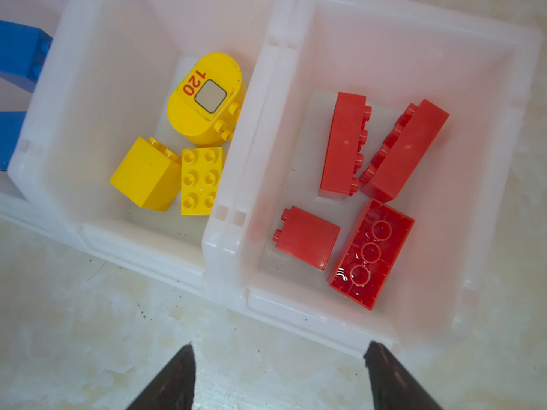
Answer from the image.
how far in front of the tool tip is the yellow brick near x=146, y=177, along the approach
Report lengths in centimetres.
11.1 cm
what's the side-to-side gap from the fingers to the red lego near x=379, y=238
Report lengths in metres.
0.069 m to the right
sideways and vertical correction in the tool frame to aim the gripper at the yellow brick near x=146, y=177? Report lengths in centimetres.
9.3 cm to the left, 3.0 cm up
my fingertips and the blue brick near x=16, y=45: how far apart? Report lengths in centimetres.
23.9 cm
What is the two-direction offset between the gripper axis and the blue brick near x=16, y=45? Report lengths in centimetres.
16.9 cm to the left, 10.6 cm up
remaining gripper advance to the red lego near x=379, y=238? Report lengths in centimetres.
8.5 cm
